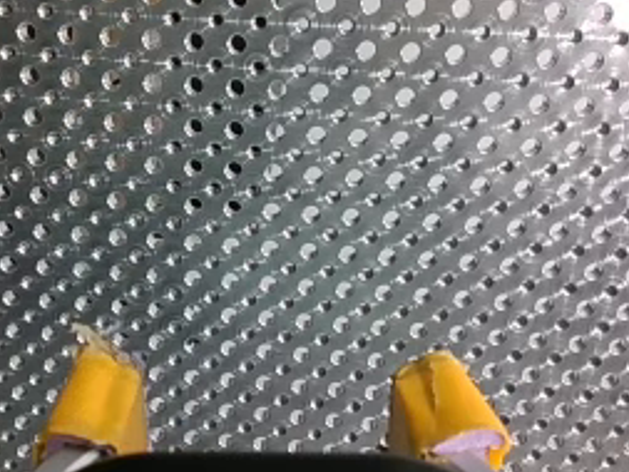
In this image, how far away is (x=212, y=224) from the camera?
374 millimetres

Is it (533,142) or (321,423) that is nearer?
(533,142)

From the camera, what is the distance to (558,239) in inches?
14.57

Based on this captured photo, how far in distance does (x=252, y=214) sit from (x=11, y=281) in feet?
0.438

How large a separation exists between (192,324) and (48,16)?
0.543 feet

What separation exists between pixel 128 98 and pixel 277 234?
9.7cm

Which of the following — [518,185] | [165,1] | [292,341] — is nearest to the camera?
[165,1]

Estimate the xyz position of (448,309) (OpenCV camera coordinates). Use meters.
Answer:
(0.068, 0.037, 0.383)

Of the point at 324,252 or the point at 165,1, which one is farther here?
the point at 324,252

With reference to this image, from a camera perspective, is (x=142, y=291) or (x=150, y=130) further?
(x=142, y=291)

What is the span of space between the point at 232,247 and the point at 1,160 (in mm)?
122

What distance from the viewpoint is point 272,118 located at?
13.92 inches

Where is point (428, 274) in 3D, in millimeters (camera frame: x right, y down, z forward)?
(57, 19, 377)

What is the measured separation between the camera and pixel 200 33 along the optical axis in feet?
1.122

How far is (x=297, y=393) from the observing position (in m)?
0.399

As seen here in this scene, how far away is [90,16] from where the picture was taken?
343 mm

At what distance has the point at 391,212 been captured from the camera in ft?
1.214

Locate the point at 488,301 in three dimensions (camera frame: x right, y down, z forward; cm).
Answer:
(8.7, 3.3, 38.1)

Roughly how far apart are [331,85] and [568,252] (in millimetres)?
139

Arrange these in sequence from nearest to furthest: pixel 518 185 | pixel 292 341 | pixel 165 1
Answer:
pixel 165 1 < pixel 518 185 < pixel 292 341

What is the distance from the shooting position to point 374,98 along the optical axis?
350 mm

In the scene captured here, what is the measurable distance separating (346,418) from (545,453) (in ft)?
0.350

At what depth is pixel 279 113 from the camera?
35.3 cm
